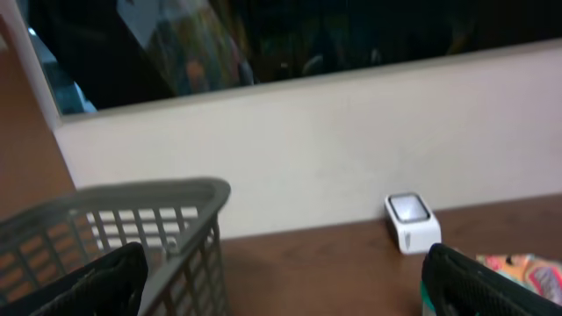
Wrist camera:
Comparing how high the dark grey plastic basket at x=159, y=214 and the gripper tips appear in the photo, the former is higher.
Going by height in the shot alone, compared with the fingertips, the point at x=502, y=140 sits higher.
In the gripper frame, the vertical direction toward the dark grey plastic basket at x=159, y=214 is down.
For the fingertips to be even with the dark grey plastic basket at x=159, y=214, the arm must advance 26 cm.
